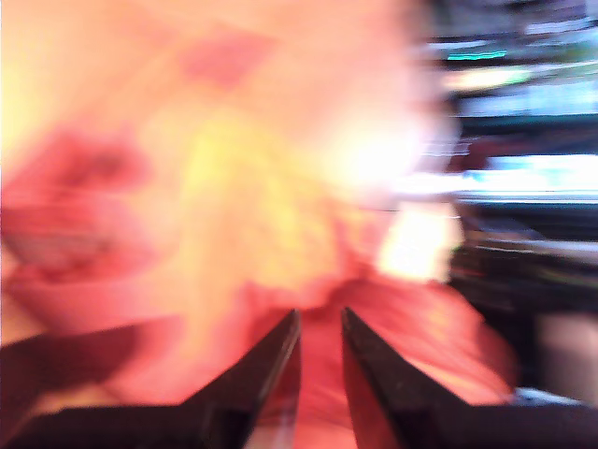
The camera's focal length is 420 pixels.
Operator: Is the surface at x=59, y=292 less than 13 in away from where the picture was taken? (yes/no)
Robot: Yes
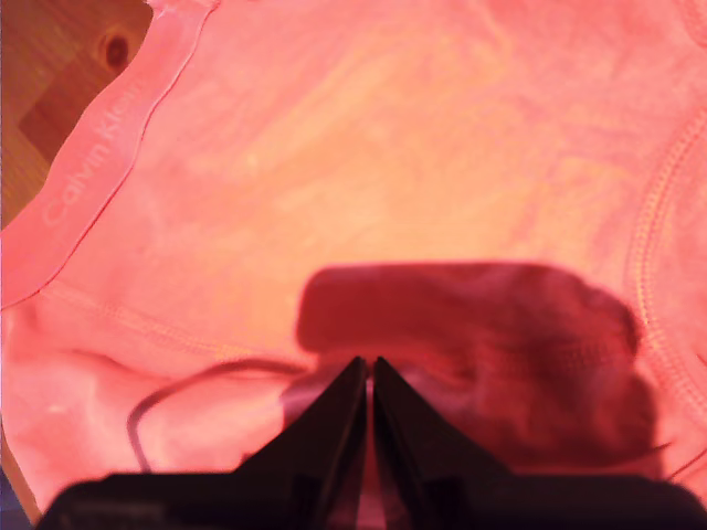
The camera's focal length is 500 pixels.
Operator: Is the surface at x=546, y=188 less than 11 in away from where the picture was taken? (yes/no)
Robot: Yes
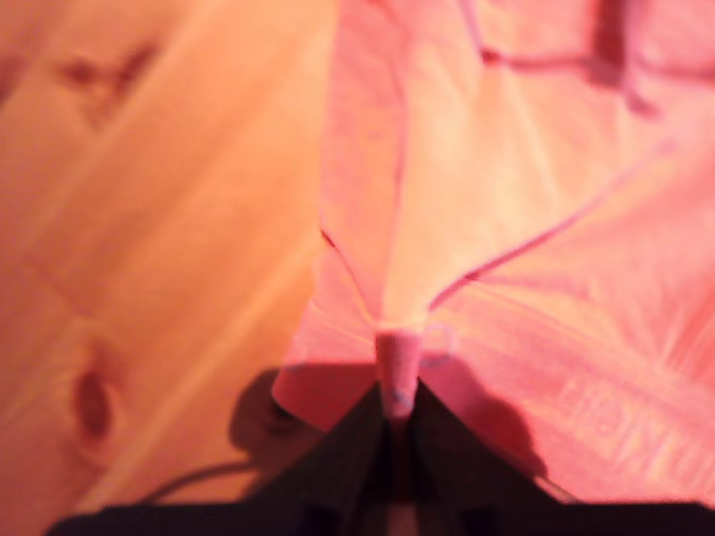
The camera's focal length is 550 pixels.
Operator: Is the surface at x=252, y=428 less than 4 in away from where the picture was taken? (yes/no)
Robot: No
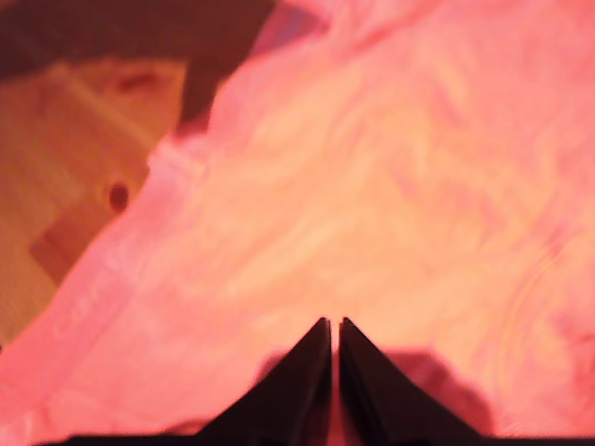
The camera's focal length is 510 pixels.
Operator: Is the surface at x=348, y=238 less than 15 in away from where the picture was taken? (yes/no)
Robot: Yes
